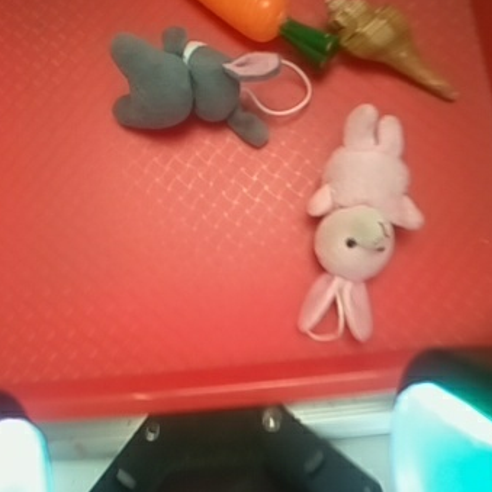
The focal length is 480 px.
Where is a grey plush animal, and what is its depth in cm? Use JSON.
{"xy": [182, 80], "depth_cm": 22.3}
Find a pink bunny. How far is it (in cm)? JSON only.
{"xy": [353, 244], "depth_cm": 21.7}
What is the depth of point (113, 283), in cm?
25.1
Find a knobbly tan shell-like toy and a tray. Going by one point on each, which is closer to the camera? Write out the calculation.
Knobbly tan shell-like toy: pixel (376, 34), depth ≈ 23.3 cm
Tray: pixel (18, 244), depth ≈ 25.9 cm
Comparison: 23.3 < 25.9
Answer: knobbly tan shell-like toy
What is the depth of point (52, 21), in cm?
27.4
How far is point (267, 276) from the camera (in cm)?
24.6
